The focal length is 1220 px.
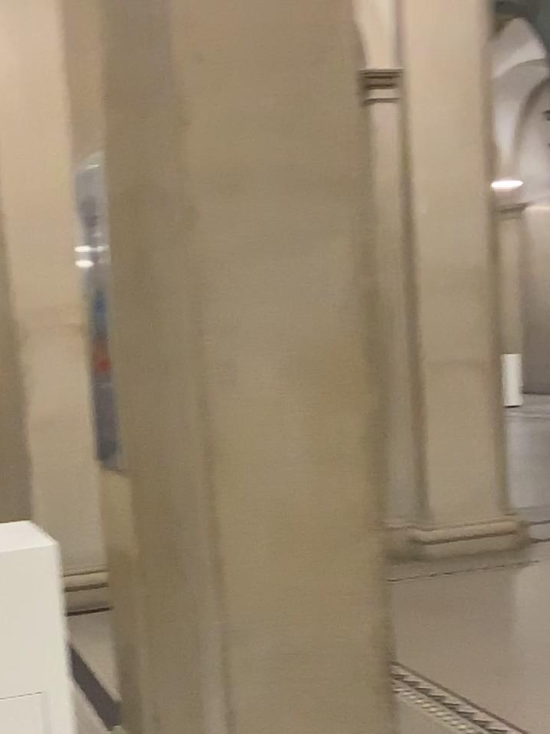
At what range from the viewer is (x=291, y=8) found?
11.4 ft

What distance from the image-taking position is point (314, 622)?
138 inches

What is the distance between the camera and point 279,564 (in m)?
3.47

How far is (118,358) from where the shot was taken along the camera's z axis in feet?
11.7

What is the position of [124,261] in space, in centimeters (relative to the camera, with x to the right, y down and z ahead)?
(-43, -30, 349)

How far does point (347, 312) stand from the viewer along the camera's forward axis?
139 inches

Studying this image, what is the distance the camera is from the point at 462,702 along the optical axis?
4.74m

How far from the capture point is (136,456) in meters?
3.59

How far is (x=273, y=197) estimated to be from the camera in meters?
3.46

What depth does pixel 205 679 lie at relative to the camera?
3492 mm
